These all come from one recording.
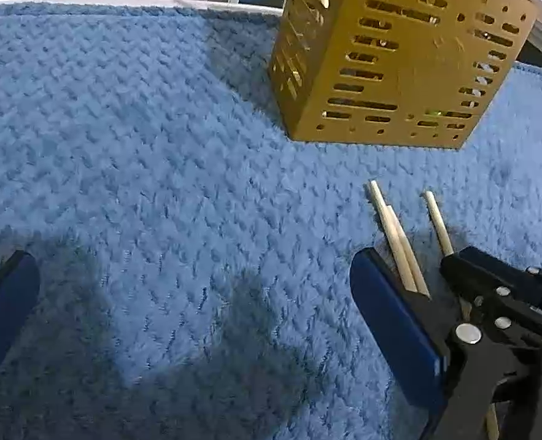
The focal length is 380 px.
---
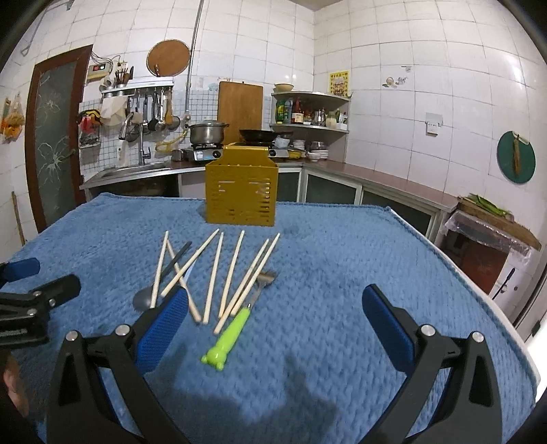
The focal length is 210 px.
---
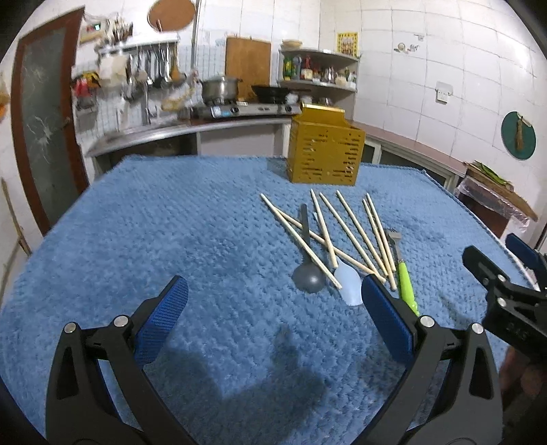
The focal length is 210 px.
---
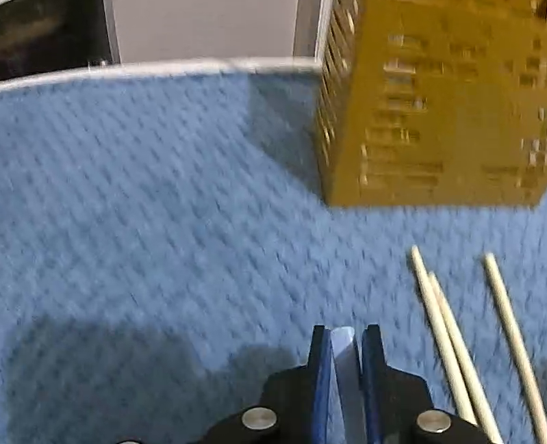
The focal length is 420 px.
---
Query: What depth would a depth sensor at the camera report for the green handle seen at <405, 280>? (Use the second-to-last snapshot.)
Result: Along the camera's viewing axis, the green handle seen at <405, 280> is 21.7 cm out.
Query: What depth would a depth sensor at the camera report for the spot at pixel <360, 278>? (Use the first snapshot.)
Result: From the look of it, the spot at pixel <360, 278> is 12.2 cm from the camera.
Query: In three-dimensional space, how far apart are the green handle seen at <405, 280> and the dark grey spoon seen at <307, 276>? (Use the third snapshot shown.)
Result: Measured in 3D, the distance from the green handle seen at <405, 280> to the dark grey spoon seen at <307, 276> is 12.6 cm.
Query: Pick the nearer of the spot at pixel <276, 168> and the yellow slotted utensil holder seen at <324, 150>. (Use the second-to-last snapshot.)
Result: The nearer to the camera, of the spot at pixel <276, 168> and the yellow slotted utensil holder seen at <324, 150>, is the yellow slotted utensil holder seen at <324, 150>.
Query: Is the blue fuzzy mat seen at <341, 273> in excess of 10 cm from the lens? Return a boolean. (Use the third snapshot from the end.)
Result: True
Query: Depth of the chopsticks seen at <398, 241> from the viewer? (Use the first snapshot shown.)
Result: In camera coordinates, the chopsticks seen at <398, 241> have a depth of 19.8 cm.
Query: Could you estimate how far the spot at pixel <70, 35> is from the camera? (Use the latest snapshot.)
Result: From the look of it, the spot at pixel <70, 35> is 85.7 cm from the camera.
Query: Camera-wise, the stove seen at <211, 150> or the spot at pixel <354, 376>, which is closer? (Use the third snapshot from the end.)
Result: For the stove seen at <211, 150> versus the spot at pixel <354, 376>, closer to the camera is the spot at pixel <354, 376>.
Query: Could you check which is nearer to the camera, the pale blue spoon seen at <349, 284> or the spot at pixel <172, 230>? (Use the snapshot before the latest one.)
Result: Comparing the pale blue spoon seen at <349, 284> and the spot at pixel <172, 230>, the smaller distance from the camera belongs to the pale blue spoon seen at <349, 284>.
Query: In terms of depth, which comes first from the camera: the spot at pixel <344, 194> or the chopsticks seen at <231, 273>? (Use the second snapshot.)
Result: Comparing the spot at pixel <344, 194> and the chopsticks seen at <231, 273>, the smaller distance from the camera belongs to the chopsticks seen at <231, 273>.
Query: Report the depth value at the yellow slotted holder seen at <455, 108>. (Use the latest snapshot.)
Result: From the look of it, the yellow slotted holder seen at <455, 108> is 19.3 cm from the camera.
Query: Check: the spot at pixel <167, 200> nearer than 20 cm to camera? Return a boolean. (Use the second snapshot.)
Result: False
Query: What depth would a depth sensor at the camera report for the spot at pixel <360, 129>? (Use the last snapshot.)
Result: The spot at pixel <360, 129> lies at roughly 20.2 cm from the camera.
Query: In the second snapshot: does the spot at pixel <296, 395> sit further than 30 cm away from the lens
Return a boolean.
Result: False
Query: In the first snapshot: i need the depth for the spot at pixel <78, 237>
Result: The spot at pixel <78, 237> sits 15.6 cm from the camera.
